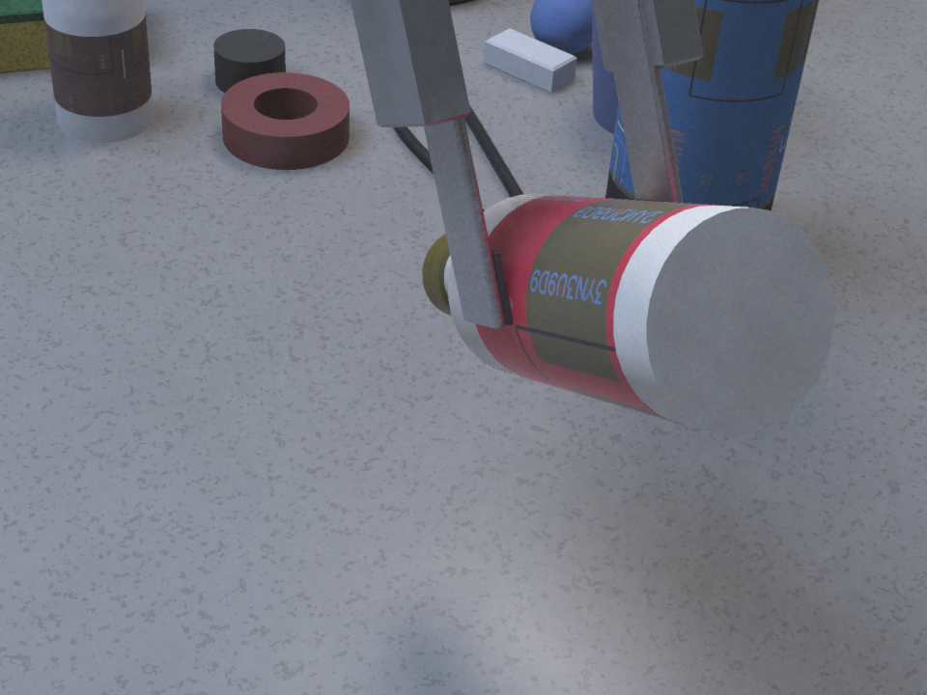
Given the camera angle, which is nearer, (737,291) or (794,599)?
(737,291)

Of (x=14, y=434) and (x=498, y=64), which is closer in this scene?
(x=14, y=434)

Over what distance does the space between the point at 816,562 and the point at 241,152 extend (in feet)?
1.156

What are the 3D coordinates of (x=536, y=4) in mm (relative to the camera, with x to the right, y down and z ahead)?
(41, -191, 834)

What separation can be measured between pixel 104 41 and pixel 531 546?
0.338 meters

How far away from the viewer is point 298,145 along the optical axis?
73.3cm

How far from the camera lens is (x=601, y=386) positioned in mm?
391

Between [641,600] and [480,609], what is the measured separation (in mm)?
58

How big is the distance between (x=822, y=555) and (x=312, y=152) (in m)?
0.326

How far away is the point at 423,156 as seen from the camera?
747 mm

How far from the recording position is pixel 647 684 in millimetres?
504

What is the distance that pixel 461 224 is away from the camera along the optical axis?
417mm

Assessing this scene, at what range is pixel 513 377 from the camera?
0.626m

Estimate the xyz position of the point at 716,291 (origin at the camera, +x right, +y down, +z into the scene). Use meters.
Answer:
(0.062, -0.014, 0.363)

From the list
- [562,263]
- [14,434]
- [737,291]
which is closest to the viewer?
[737,291]

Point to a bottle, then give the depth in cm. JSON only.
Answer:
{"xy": [654, 306], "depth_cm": 35.6}

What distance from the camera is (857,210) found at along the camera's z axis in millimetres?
742

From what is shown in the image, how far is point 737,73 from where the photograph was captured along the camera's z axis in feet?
1.997
